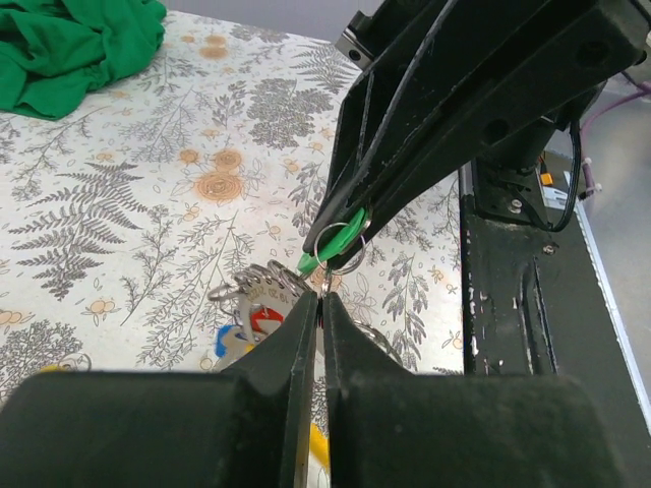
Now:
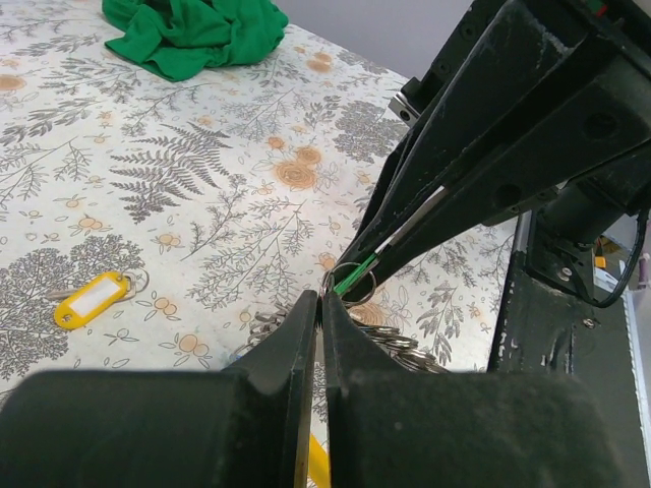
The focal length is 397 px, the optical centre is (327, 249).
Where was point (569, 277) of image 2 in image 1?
[519, 208]
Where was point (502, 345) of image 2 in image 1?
[472, 301]
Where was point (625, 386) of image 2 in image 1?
[595, 303]
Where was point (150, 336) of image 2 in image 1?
hidden
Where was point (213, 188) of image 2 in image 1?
[134, 231]
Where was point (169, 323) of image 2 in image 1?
hidden
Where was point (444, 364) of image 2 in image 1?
[419, 342]
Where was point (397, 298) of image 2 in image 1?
[357, 288]
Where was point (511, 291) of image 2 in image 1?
[468, 240]
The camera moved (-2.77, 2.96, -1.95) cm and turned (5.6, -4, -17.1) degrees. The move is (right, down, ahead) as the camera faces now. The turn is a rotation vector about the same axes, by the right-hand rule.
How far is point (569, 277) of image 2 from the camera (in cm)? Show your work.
Match in image 1: (519, 208)
Lens distortion: small
Corrected for the turn = (519, 208) rotated by (-5.6, 4, 17.1) degrees = (552, 310)
Disparity in y = 310 − 277 = 33 px
Pixels from centre = 310 − 249 = 61 px
Depth = (focal length × move down − pixels from centre × move ahead) ÷ disparity = (397 × 2.96 − 61 × (-1.95)) ÷ 33 = (1175.12 − (-118.95)) ÷ 33 = 1294.07 ÷ 33 = 39.2 cm
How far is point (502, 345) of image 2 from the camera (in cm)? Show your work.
Match in image 1: (472, 301)
Lens distortion: small
Corrected for the turn = (472, 301) rotated by (-5.6, 4, 17.1) degrees = (479, 390)
Disparity in y = 390 − 345 = 45 px
Pixels from centre = 390 − 249 = 141 px
Depth = (focal length × move down − pixels from centre × move ahead) ÷ disparity = (397 × 2.96 − 141 × (-1.95)) ÷ 45 = (1175.12 − (-274.95)) ÷ 45 = 1450.07 ÷ 45 = 32.2 cm
